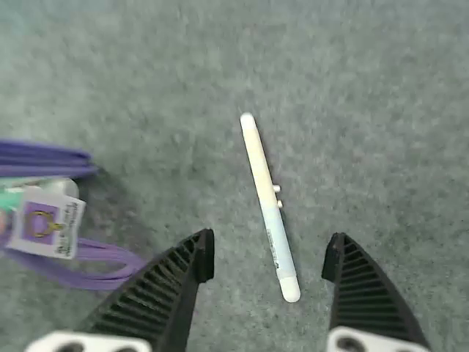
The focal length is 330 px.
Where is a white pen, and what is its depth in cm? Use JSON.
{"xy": [260, 176], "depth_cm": 24.6}
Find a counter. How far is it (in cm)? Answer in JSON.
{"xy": [381, 110], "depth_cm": 27.2}
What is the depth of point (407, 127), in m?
0.264
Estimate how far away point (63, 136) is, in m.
0.272
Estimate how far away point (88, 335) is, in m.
0.072
